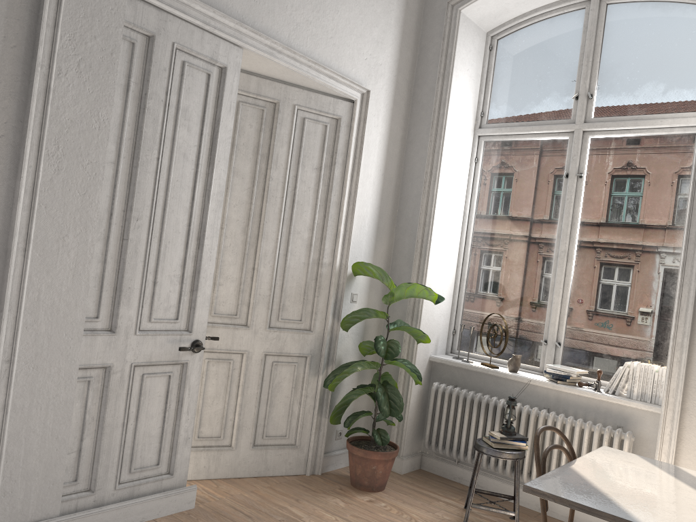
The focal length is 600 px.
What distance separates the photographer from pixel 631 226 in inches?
172

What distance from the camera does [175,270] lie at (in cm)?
349

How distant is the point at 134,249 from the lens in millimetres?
3249

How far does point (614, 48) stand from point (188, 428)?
406 cm

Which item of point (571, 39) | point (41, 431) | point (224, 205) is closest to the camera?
point (41, 431)

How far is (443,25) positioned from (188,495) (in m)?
3.99

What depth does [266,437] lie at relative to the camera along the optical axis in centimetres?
435

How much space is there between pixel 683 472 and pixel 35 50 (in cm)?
368

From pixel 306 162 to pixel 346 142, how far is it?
36cm

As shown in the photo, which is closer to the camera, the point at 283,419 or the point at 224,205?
the point at 224,205

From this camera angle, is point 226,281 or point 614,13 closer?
point 226,281

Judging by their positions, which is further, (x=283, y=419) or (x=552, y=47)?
(x=552, y=47)

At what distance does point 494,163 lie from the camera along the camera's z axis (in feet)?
16.7

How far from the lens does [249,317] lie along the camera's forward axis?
4.23 metres

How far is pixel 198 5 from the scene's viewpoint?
3.35 m

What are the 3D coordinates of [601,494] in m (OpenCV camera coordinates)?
(1.04, 0.94, 2.48)

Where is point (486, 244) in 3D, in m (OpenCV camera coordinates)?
(1.17, -0.18, 5.07)

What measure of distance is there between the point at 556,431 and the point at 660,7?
10.6 ft

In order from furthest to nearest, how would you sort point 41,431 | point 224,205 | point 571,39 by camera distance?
point 571,39 > point 224,205 > point 41,431

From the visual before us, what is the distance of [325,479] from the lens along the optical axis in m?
4.45

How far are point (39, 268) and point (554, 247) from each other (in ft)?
11.7

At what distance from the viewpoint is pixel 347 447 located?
14.4 feet

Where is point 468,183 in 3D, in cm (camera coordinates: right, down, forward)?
(103, -71, 517)
